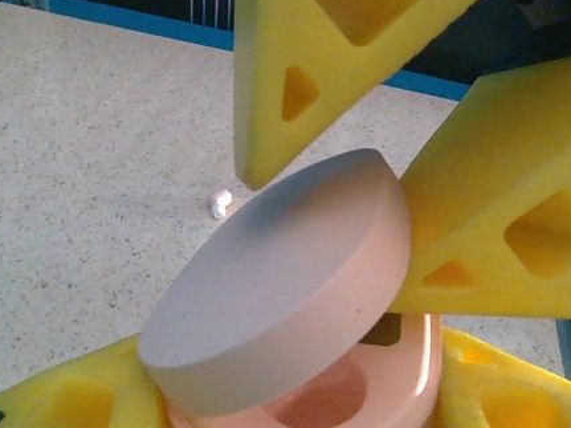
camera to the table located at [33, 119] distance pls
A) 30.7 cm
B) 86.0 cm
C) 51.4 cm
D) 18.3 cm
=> C)
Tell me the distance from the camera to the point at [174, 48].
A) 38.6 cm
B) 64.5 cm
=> B)
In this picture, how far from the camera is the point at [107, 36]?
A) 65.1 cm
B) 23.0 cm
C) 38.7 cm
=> A)
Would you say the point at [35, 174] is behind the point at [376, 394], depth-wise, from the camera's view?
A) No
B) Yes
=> B)
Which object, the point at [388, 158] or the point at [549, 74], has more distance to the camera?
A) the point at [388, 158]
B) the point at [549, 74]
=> A)
